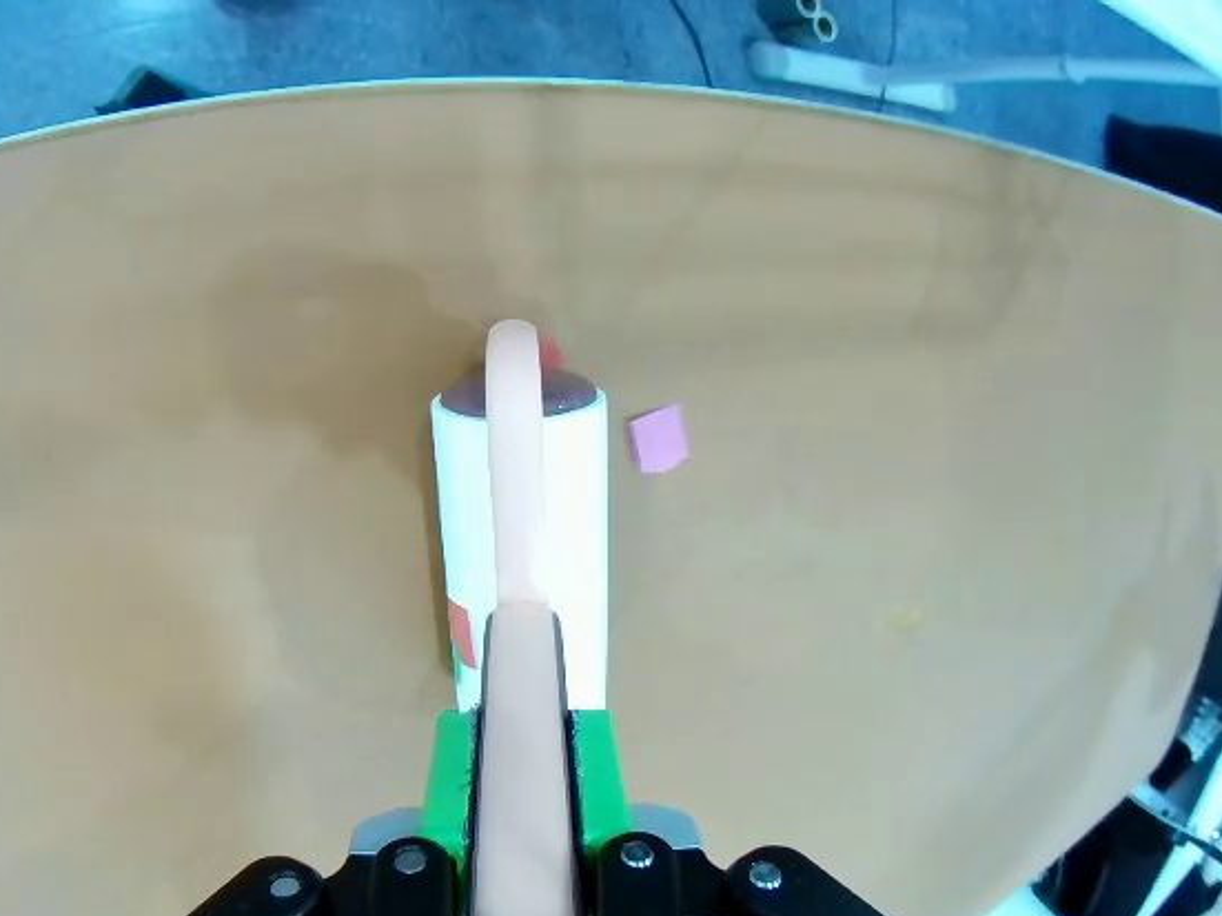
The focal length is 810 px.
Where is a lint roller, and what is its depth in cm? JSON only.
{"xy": [573, 522], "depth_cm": 19.1}
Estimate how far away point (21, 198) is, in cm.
16.0
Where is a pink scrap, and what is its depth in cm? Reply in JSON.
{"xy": [662, 435], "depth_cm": 25.8}
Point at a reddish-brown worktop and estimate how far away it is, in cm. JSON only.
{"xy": [143, 557], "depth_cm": 20.5}
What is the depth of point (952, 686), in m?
0.391
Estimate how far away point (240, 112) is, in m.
0.176
